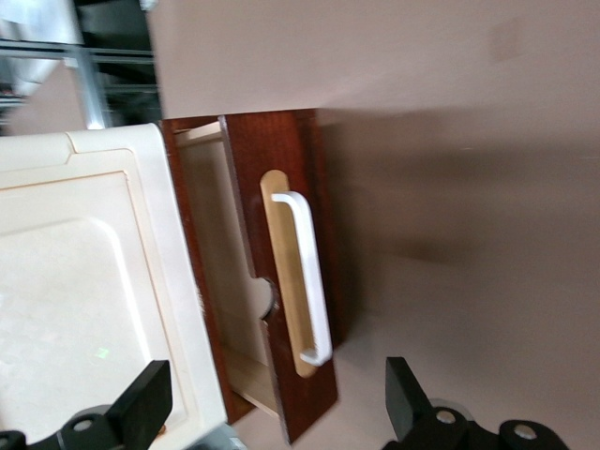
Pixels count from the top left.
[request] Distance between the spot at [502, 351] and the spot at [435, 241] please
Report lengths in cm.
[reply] 12.8 cm
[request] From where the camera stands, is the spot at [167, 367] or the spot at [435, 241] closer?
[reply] the spot at [167, 367]
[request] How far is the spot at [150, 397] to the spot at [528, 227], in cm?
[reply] 32.0 cm
